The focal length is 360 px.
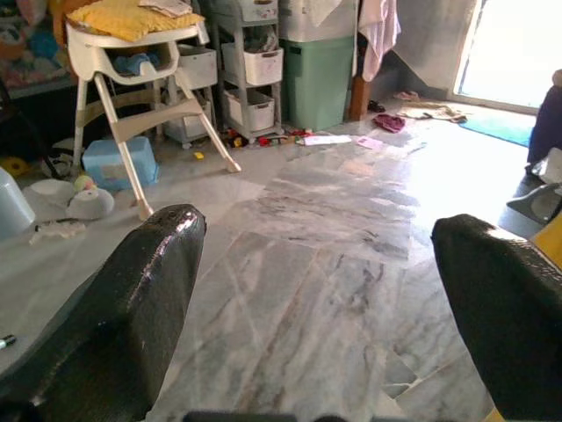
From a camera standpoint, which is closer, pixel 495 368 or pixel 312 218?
pixel 495 368

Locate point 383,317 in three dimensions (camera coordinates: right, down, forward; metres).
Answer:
(0.308, 0.321, 1.052)

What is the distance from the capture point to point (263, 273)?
1198 mm

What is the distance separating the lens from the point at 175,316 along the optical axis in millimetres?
80

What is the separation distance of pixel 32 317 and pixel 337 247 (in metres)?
0.98

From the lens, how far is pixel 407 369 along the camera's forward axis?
3.020 feet

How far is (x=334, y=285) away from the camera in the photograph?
1.16 m

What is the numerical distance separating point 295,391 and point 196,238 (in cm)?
89.8

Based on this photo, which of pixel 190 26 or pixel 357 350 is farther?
pixel 190 26

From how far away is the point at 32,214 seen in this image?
1.000 ft

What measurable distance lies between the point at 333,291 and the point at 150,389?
1106 millimetres

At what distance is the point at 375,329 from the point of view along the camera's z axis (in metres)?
1.02

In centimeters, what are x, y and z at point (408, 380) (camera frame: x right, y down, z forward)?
(32.8, 43.1, 89.9)

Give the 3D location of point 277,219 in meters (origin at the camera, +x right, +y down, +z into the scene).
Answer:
(-0.002, 0.045, 1.443)

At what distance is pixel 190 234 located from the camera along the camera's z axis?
0.294 ft

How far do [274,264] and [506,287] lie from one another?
3.875 ft

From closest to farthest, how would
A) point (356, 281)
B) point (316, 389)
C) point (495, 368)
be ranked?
point (495, 368)
point (316, 389)
point (356, 281)

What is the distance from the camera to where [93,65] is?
1.32 meters

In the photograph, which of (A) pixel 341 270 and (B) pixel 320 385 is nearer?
(B) pixel 320 385

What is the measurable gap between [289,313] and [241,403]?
0.934ft

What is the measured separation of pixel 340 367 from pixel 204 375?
34.8 cm

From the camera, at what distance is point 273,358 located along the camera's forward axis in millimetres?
948

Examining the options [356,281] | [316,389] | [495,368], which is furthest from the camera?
[356,281]
